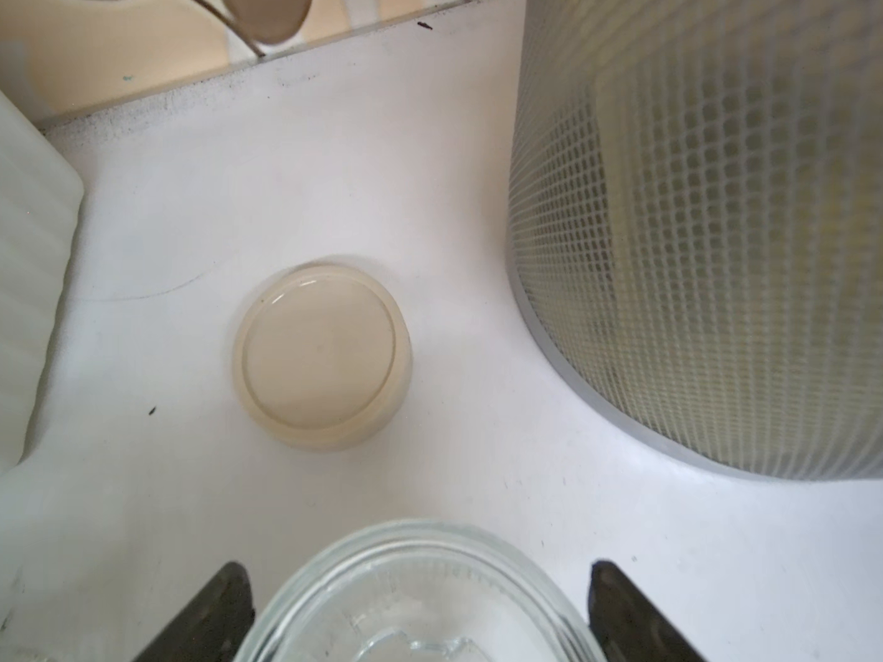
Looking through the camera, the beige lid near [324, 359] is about 7.9 inches away.
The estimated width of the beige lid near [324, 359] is 3.5 inches.
